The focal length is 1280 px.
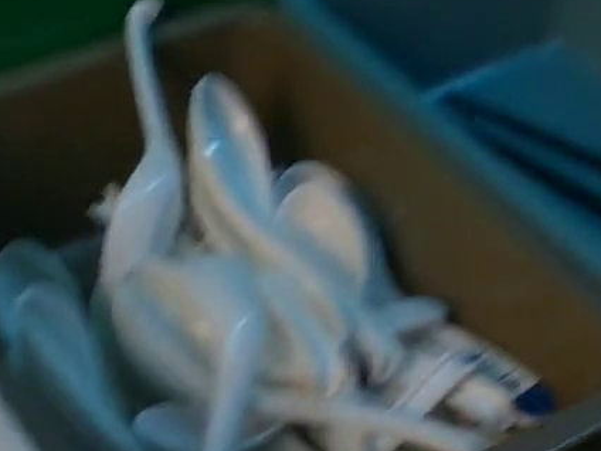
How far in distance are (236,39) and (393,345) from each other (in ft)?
0.641

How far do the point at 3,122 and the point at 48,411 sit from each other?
169mm

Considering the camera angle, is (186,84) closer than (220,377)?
No

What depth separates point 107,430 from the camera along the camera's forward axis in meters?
0.486

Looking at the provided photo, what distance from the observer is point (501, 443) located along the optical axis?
0.470 meters

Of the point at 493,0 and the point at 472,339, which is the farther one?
the point at 493,0

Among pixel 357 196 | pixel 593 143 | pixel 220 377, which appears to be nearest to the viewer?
pixel 220 377

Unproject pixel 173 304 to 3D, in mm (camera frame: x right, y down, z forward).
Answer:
(-52, 32, 520)

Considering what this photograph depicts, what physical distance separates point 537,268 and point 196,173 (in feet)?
0.495

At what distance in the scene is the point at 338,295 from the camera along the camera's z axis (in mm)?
538

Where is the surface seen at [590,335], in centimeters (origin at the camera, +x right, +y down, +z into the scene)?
(11.3, 4.3, 51.3)

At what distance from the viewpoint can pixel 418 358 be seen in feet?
1.763

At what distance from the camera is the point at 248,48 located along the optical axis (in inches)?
25.56

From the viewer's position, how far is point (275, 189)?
1.968 ft

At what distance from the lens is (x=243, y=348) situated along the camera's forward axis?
499 mm

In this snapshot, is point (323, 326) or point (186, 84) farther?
point (186, 84)

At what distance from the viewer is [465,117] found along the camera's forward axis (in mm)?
750

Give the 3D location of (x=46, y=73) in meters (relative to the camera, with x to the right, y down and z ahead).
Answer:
(-0.120, -0.072, 0.596)

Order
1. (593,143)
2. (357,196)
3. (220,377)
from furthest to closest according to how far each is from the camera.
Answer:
(593,143) → (357,196) → (220,377)

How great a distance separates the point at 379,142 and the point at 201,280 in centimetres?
12.6

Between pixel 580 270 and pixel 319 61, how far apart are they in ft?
0.561

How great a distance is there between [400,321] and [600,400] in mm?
97

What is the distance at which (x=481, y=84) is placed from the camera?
773 mm
